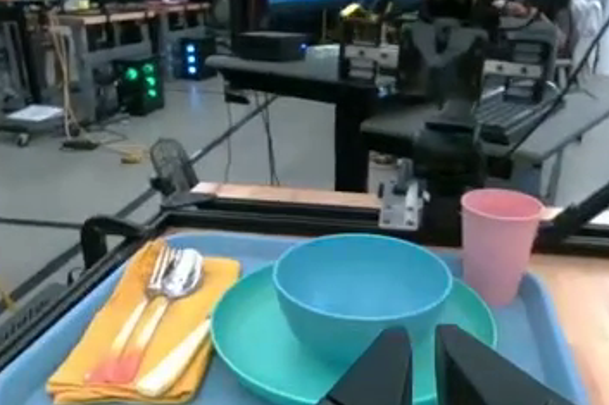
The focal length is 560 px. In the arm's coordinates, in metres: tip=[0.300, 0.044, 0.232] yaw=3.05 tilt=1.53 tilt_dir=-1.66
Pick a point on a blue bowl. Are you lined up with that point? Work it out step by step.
Blue bowl: pixel (361, 290)
Where the gripper would land if lowered vertically: below the image
Gap right in the image ~ -0.010 m
Gap up in the image ~ 0.369 m
Image right, in the arm's axes = (cos(yaw), sin(yaw)) = (cos(3.05), sin(3.05)) = (-0.996, 0.091)
Image up, in the arm's axes = (-sin(yaw), cos(yaw)) = (-0.091, -0.996)
Move = gap right * image right + gap up * image up = -0.010 * (-0.996, 0.091) + 0.369 * (-0.091, -0.996) = (-0.024, -0.368) m
New position = tip + move = (0.300, 0.044) + (-0.024, -0.368) = (0.276, -0.324) m
Distance to move = sqrt((-0.024)**2 + (-0.368)**2) = 0.369 m
Lined up (within 0.02 m)? 0.369 >= 0.02, so no
